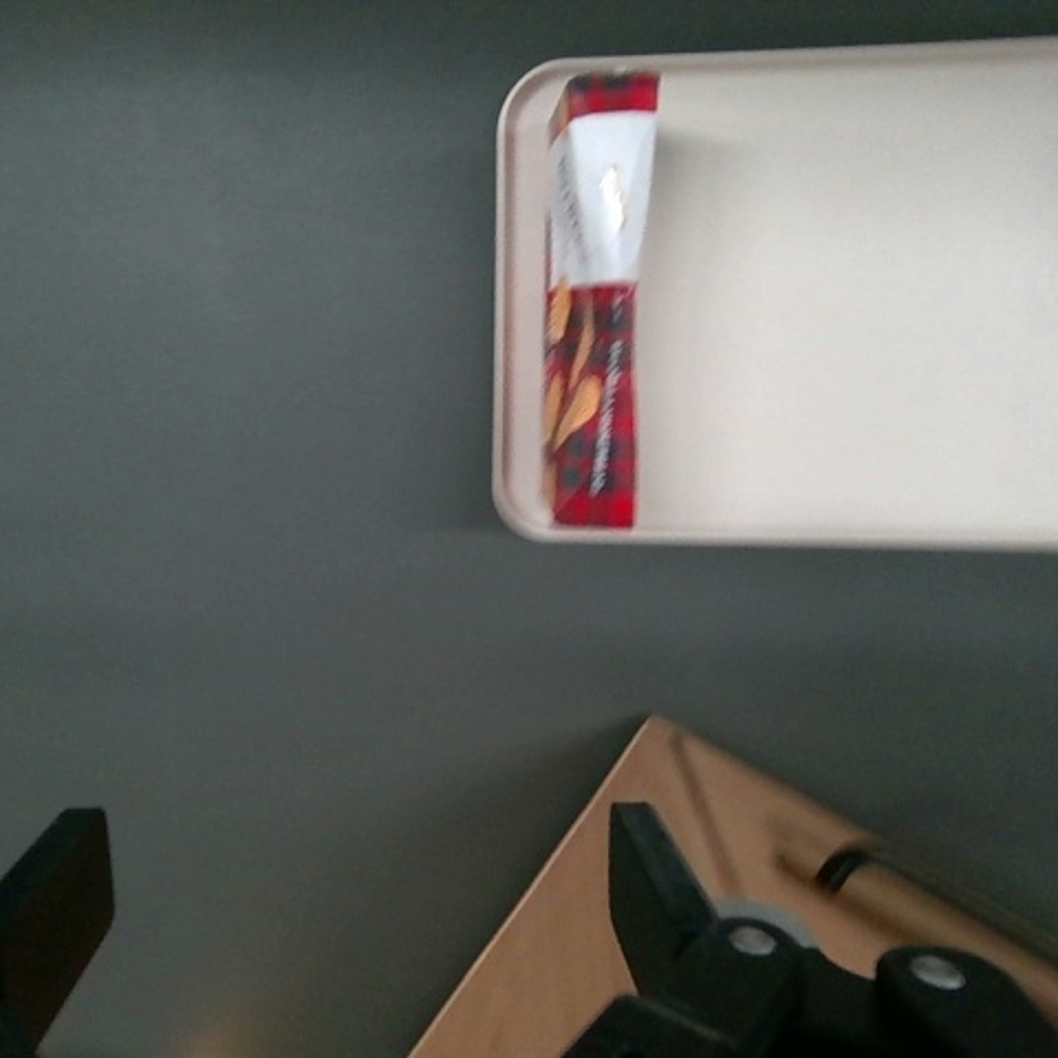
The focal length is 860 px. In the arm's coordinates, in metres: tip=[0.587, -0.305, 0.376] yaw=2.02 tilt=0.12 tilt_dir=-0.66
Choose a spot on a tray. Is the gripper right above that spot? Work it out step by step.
Tray: pixel (851, 289)
Spot straight below the gripper: (460, 491)
Gap right in the image: about 0.218 m
Gap up in the image: about 0.117 m
Image right, in the arm's axes = (cos(yaw), sin(yaw)) = (cos(2.02), sin(2.02)) = (-0.434, 0.901)
Image up, in the arm's axes = (-sin(yaw), cos(yaw)) = (-0.901, -0.434)
Move = gap right * image right + gap up * image up = 0.218 * (-0.434, 0.901) + 0.117 * (-0.901, -0.434) = (-0.200, 0.146) m
New position = tip + move = (0.587, -0.305) + (-0.200, 0.146) = (0.387, -0.159) m
Distance to move = sqrt((-0.200)^2 + 0.146^2) = 0.248 m
Lined up (within 0.02 m)? 0.248 >= 0.02, so no
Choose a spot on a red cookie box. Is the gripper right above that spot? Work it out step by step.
Red cookie box: pixel (598, 298)
Spot straight below the gripper: (460, 491)
Gap right in the image: about 0.070 m
Gap up in the image: about 0.109 m
Image right, in the arm's axes = (cos(yaw), sin(yaw)) = (cos(2.02), sin(2.02)) = (-0.434, 0.901)
Image up, in the arm's axes = (-sin(yaw), cos(yaw)) = (-0.901, -0.434)
Move = gap right * image right + gap up * image up = 0.070 * (-0.434, 0.901) + 0.109 * (-0.901, -0.434) = (-0.129, 0.016) m
New position = tip + move = (0.587, -0.305) + (-0.129, 0.016) = (0.458, -0.289) m
Distance to move = sqrt((-0.129)^2 + 0.016^2) = 0.130 m
Lined up (within 0.02 m)? 0.130 >= 0.02, so no
